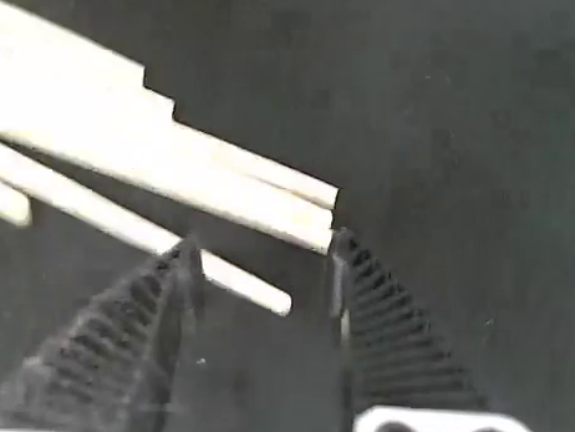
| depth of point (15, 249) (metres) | 0.162 |
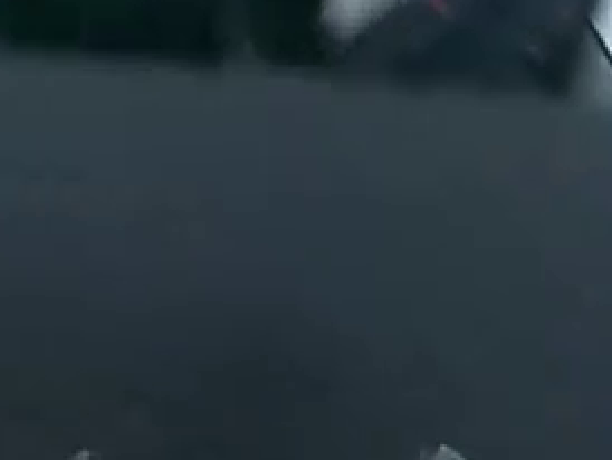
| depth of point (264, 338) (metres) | 0.300 |
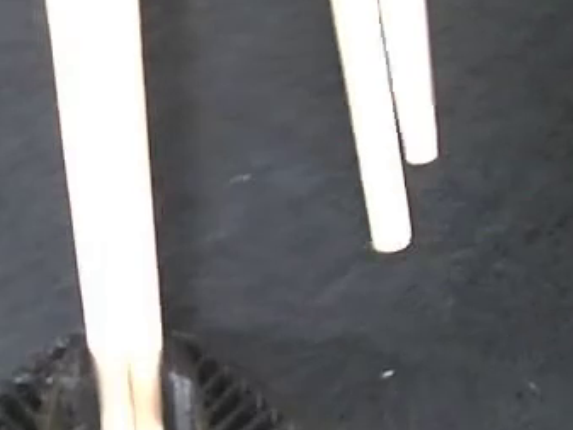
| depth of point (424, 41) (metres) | 0.118 |
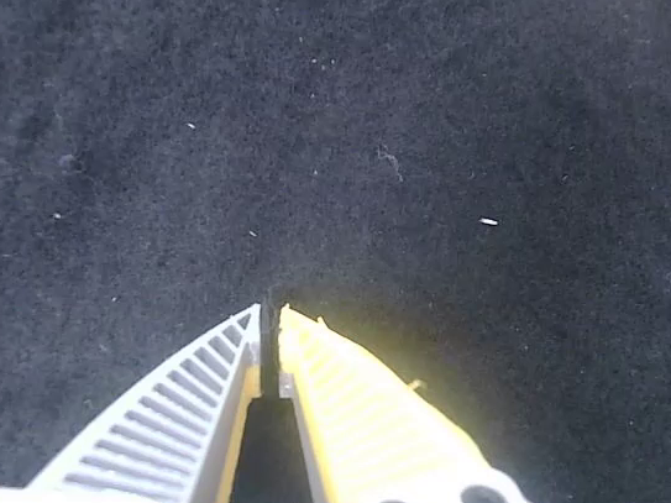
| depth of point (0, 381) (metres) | 0.122 |
